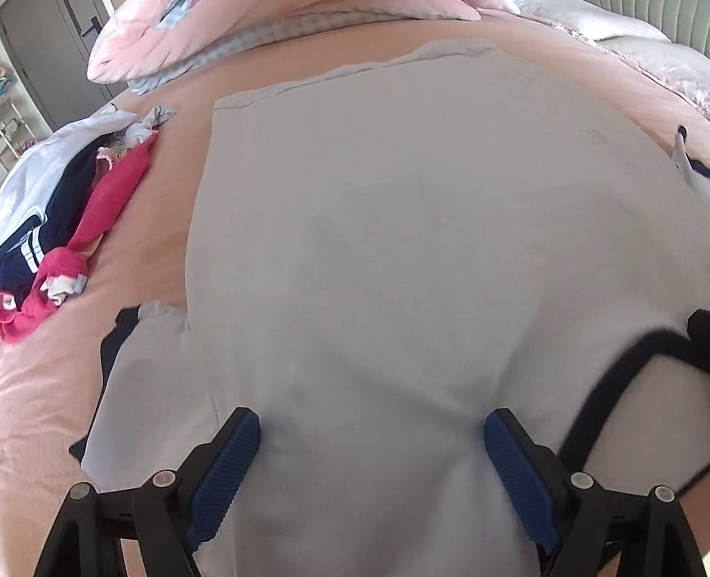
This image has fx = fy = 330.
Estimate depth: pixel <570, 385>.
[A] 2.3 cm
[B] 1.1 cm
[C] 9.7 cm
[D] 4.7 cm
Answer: [C]
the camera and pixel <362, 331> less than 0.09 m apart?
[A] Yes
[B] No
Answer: [B]
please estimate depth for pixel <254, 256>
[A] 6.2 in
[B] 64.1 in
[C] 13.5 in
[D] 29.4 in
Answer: [A]
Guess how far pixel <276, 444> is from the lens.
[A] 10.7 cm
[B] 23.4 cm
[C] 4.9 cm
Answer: [A]
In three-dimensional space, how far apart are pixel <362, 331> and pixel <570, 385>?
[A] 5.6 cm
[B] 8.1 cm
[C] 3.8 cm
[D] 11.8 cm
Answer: [B]
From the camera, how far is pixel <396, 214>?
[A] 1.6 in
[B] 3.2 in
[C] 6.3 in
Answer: [C]
